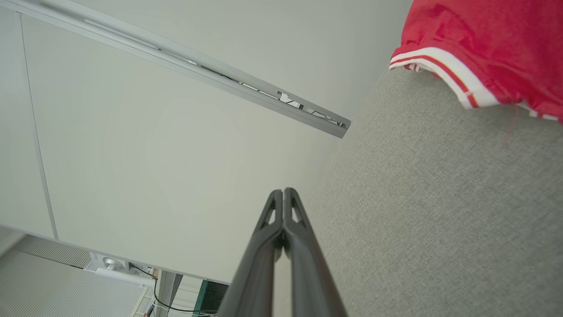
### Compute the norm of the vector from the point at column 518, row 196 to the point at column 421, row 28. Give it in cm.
About 18.1 cm, straight-line.

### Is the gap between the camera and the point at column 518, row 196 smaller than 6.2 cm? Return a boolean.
False

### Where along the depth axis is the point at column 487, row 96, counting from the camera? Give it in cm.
Looks like 13.9 cm.

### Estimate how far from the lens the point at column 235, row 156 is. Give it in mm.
Roughly 785 mm.

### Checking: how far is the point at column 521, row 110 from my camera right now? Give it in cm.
Around 14.0 cm.

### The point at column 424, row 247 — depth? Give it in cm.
It's 17.5 cm away.

